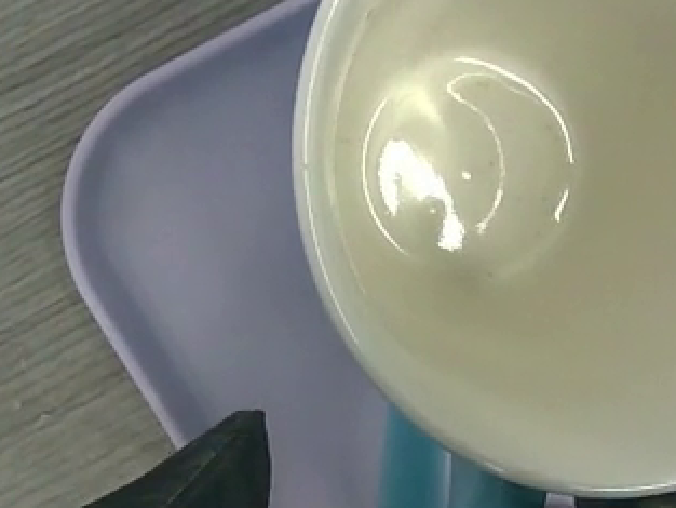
- i need the depth for the white-and-blue cup at x=625, y=161
(in centimetres) A rough figure will do. Number only.
= 14
- Guess how far the point at x=271, y=197 is from the lens. (in centimetres) A rough figure will do. Number only.
= 20
- I need to know which of the point at x=188, y=223 and the point at x=538, y=14 is farther from the camera.
= point at x=188, y=223
